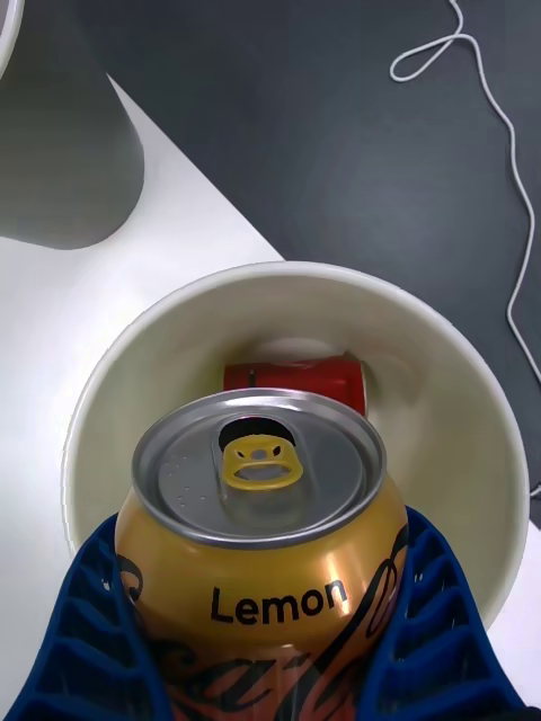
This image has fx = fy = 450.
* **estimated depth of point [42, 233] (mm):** 366
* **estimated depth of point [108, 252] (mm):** 444
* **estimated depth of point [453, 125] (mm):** 1088
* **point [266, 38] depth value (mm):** 1108
